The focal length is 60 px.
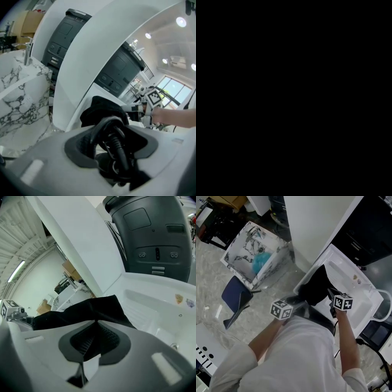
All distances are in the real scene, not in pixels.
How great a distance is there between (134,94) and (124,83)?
321.9 cm

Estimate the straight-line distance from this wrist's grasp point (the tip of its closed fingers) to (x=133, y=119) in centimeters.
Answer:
21.2

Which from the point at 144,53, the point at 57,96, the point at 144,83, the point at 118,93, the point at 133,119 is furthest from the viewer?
the point at 144,83

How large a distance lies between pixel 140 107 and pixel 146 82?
22.806 ft

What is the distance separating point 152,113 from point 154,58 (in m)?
7.01

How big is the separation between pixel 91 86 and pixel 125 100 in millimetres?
3455

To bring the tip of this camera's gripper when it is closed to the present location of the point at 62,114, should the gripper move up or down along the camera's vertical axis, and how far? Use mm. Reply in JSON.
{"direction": "down", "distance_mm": 109}

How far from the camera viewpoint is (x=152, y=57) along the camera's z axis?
126.80 inches

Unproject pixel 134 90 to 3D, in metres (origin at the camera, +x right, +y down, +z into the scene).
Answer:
(2.329, -0.515, 3.216)

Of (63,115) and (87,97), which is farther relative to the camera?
(63,115)

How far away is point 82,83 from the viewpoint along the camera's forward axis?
0.35 m

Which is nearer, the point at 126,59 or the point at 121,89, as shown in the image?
the point at 126,59

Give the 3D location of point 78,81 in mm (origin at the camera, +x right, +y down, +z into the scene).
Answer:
(-119, -98, 346)

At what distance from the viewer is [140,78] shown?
15.157 ft

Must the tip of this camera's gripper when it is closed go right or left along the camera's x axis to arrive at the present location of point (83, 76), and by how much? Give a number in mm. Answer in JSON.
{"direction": "left", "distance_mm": 114}

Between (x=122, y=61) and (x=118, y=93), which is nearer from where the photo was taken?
(x=122, y=61)

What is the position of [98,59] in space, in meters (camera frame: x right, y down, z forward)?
(-0.003, -0.194, 0.265)

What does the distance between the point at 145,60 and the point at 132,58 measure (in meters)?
5.91

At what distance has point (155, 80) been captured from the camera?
4068mm

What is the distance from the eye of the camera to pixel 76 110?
0.830ft

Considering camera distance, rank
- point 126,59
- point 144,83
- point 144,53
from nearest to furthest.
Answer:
1. point 126,59
2. point 144,53
3. point 144,83

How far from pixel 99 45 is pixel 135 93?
3743mm

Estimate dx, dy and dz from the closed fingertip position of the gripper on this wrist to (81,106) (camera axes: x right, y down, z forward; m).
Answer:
(-0.108, -0.011, 0.174)

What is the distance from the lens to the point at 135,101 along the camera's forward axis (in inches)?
108.78

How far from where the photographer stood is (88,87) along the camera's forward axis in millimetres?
362

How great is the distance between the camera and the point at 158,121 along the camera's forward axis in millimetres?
145

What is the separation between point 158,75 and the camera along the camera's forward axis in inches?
148.61
